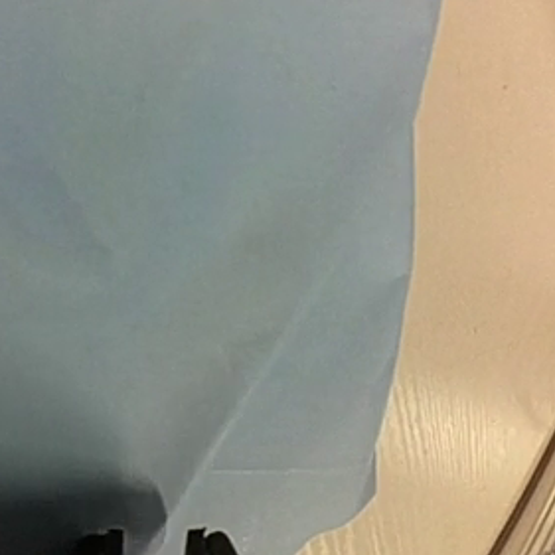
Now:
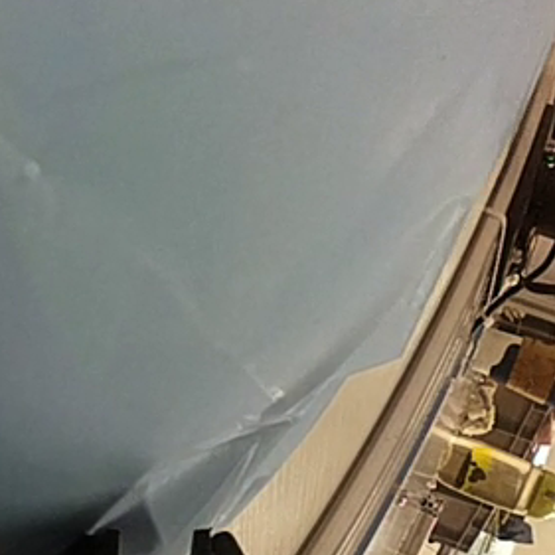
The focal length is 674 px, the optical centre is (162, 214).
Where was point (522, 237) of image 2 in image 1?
out of view
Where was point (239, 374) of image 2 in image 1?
out of view
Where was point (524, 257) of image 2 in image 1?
out of view
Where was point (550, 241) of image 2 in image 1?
out of view
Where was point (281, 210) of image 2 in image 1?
[231, 528]
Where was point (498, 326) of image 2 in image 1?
out of view
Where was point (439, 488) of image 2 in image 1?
out of view
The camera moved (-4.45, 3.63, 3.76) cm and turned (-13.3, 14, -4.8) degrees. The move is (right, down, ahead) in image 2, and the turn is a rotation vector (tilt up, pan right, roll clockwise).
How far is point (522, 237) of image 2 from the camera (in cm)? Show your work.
In image 1: out of view, so can't triangulate
Depth: about 45.8 cm
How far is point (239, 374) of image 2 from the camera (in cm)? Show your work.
In image 1: out of view, so can't triangulate
Depth: about 11.7 cm
